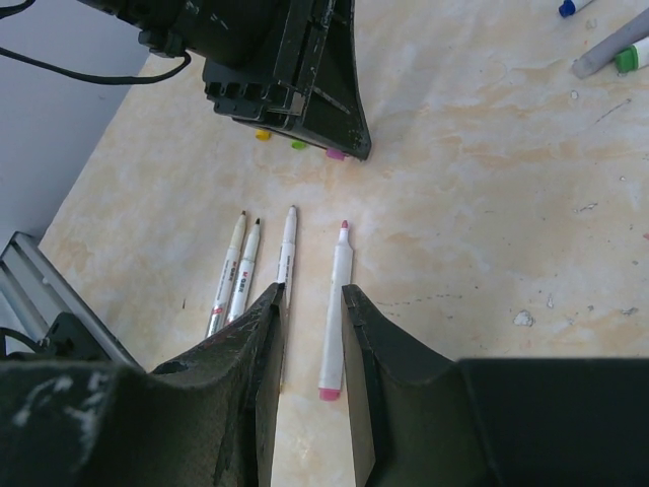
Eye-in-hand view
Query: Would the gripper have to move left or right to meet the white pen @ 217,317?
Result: left
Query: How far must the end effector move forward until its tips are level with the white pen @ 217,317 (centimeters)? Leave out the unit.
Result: 6.5
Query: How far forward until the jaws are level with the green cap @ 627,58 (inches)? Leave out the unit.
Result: 4.9
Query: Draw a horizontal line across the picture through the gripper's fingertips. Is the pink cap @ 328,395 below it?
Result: yes
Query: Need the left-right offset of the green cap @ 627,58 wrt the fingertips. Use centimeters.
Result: right: 16.1
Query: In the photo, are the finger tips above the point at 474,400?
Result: yes
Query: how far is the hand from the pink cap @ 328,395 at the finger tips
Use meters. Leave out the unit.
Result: 0.100
